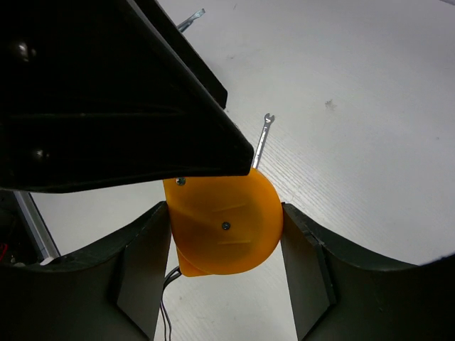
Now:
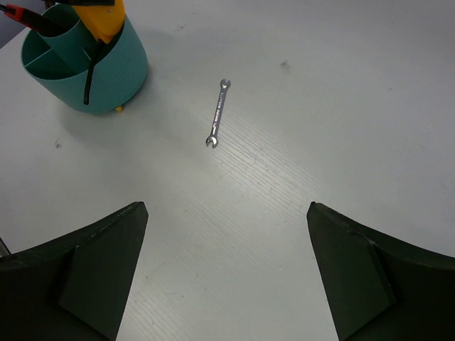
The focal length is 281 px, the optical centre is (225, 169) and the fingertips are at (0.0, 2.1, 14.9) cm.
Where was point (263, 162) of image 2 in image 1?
[300, 200]
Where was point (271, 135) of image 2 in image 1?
[311, 174]
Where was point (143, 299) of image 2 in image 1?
[175, 319]
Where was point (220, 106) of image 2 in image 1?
[262, 140]
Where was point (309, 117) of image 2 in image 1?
[350, 159]
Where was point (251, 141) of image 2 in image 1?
[290, 178]
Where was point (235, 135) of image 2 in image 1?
[275, 170]
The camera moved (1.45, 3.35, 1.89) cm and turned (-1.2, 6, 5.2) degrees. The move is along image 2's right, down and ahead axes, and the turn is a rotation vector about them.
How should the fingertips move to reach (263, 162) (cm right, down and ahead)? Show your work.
Same point in image 1: (300, 200)
Lens distortion: small
Without the rotation = (300, 200) rotated by (1.2, -6, -5.2) degrees = (271, 188)
Disparity in y = 188 − 162 = 26 px
Pixels from centre = 188 − 169 = 19 px
Depth = (focal length × move down − pixels from centre × move ahead) ÷ disparity = (281 × 3.35 − 19 × 1.89) ÷ 26 = (941.35 − 35.91) ÷ 26 = 905.44 ÷ 26 = 34.8 cm
Right of the camera = (x − centre x) × depth ÷ focal length = (263 − 225) × 34.8 ÷ 281 = 4.7 cm
Down from the camera = (y − centre y) × depth ÷ focal length = (162 − 169) × 34.8 ÷ 281 = -0.9 cm
From the fingertips = (right, down, depth) − fingertips = (4.7, -0.9, 34.8) − (0.0, 2.1, 14.9) = (4.7, -3.0, 19.9) cm
Between the fingers? no
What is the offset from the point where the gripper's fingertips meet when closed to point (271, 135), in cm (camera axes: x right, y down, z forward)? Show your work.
Same point in image 1: (311, 174)
Lens distortion: small
Without the rotation = (311, 174) rotated by (1.2, -6, -5.2) degrees = (280, 162)
Disparity in y = 162 − 135 = 27 px
Pixels from centre = 162 − 169 = -7 px
Depth = (focal length × move down − pixels from centre × move ahead) ÷ disparity = (281 × 3.35 − (-7) × 1.89) ÷ 27 = (941.35 − (-13.23)) ÷ 27 = 954.58 ÷ 27 = 35.4 cm
Right of the camera = (x − centre x) × depth ÷ focal length = (271 − 225) × 35.4 ÷ 281 = 5.8 cm
Down from the camera = (y − centre y) × depth ÷ focal length = (135 − 169) × 35.4 ÷ 281 = -4.3 cm
From the fingertips = (right, down, depth) − fingertips = (5.8, -4.3, 35.4) − (0.0, 2.1, 14.9) = (5.8, -6.4, 20.5) cm
Between the fingers? no
